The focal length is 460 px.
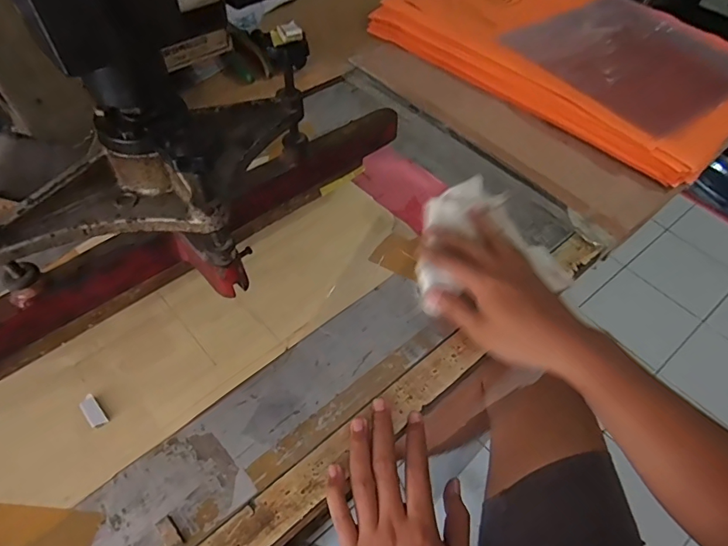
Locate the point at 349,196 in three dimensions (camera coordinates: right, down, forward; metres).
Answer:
(-0.018, -0.087, 0.541)

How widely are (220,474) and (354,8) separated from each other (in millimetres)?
780

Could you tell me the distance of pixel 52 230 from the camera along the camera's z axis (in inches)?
11.80

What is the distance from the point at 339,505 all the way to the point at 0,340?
0.272 metres

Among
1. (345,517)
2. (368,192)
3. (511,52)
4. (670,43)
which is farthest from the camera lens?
(670,43)

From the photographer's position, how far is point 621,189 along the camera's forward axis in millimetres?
567

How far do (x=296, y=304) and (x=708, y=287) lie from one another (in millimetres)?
1837

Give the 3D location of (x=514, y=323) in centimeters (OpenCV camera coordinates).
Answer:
(13.0, 4.5, 39.7)

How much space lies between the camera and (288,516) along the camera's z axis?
1.094ft

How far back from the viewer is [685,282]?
66.66 inches

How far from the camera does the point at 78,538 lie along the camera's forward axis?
31.0cm

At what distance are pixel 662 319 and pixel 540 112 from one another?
1405 mm

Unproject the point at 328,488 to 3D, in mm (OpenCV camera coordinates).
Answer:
(-28, 167, 341)

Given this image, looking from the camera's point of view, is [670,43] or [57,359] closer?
[57,359]

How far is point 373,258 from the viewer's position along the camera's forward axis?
485 mm

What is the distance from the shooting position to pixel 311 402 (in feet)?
1.257

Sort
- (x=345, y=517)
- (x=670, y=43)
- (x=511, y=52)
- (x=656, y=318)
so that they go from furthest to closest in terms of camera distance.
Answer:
(x=656, y=318) → (x=670, y=43) → (x=511, y=52) → (x=345, y=517)

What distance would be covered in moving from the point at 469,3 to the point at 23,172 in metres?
0.706

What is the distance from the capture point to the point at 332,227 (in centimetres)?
51.5

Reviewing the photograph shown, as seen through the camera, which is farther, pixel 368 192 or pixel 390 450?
pixel 368 192

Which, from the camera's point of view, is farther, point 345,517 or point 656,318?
point 656,318

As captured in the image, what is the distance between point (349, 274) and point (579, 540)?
1.317 ft

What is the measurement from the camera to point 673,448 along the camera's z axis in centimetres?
37.5
